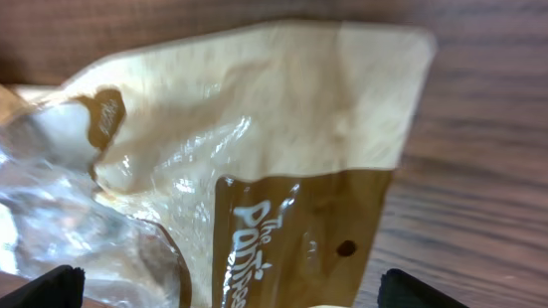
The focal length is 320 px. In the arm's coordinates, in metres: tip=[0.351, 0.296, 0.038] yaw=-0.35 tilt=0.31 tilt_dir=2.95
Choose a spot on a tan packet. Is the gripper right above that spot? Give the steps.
Tan packet: pixel (250, 160)
Where the gripper would land: (265, 204)
Offset right in the picture: about -0.002 m
Offset up in the picture: about 0.028 m
Picture right, in the arm's axes = (cos(yaw), sin(yaw)) = (cos(-0.35), sin(-0.35)) = (0.939, -0.343)
Picture up, in the arm's axes = (-sin(yaw), cos(yaw)) = (0.343, 0.939)
Move = offset right * picture right + offset up * picture up = -0.002 * (0.939, -0.343) + 0.028 * (0.343, 0.939) = (0.008, 0.027) m
Target = tip + move = (0.351, 0.296) + (0.008, 0.027) = (0.359, 0.323) m
Distance to move = sqrt(0.008^2 + 0.027^2) = 0.028 m
Lined up (within 0.02 m)? 0.028 >= 0.02, so no
